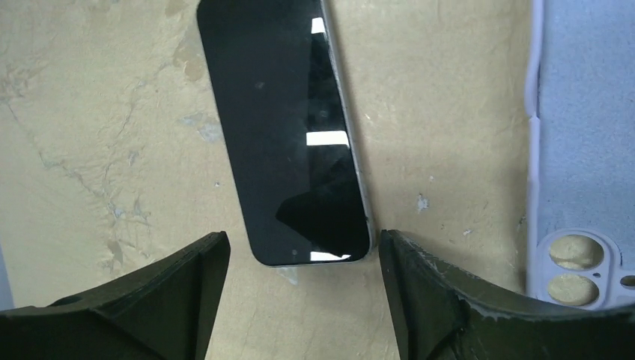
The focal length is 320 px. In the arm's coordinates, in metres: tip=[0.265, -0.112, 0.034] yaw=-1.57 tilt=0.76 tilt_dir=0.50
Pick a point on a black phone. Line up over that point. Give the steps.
Black phone: pixel (269, 48)
Going straight down, the gripper lands at: (317, 229)
Gap right in the picture: about -0.025 m
Gap up in the picture: about 0.087 m
Picture right, in the arm's axes = (cos(yaw), sin(yaw)) = (cos(-1.57), sin(-1.57)) = (0.001, -1.000)
Picture up, in the arm's axes = (-sin(yaw), cos(yaw)) = (1.000, 0.001)
Move = gap right * picture right + gap up * picture up = -0.025 * (0.001, -1.000) + 0.087 * (1.000, 0.001) = (0.087, 0.025) m
New position = tip + move = (0.265, -0.112) + (0.087, 0.025) = (0.352, -0.087) m
Length of the move = sqrt(0.087^2 + 0.025^2) = 0.091 m
Lined up before the move (within 0.02 m)? 0.091 >= 0.02, so no
